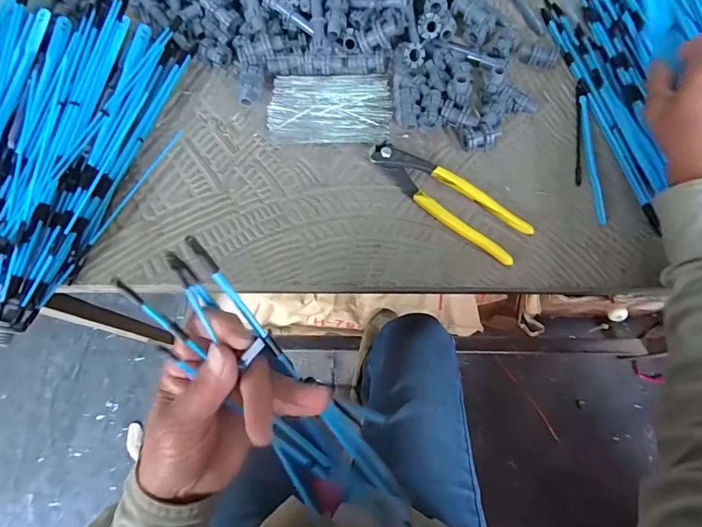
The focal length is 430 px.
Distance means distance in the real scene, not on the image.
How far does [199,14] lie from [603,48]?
1.411ft

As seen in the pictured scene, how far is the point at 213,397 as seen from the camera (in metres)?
0.237

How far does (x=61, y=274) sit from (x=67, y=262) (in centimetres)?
1.1

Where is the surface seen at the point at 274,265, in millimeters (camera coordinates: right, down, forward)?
(-68, 2, 388)

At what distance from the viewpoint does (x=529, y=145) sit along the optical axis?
1.404ft

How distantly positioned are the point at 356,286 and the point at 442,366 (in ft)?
0.742

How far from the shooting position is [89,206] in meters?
0.382

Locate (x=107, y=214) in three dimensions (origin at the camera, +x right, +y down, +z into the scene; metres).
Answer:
(-0.223, -0.045, 0.401)

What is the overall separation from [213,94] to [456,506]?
516 mm

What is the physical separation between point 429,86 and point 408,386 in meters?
0.348

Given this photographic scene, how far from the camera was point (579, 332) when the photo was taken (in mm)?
1095

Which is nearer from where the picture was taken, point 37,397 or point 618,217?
point 618,217

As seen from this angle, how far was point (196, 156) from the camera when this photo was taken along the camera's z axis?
423mm

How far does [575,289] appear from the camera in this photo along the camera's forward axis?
15.08 inches

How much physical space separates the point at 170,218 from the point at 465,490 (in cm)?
44.1

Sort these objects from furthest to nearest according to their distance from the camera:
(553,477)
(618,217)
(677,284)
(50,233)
(553,477)
(618,217)
(50,233)
(677,284)

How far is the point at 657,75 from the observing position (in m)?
0.361

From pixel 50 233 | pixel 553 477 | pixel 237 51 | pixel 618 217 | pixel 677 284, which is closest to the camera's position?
pixel 677 284

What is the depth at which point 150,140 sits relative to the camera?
0.427 metres

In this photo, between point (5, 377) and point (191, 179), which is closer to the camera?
point (191, 179)

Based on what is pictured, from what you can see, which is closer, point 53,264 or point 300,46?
point 53,264

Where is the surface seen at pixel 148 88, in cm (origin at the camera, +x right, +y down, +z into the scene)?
(-19.5, -17.0, 41.7)

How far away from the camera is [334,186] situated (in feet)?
1.362
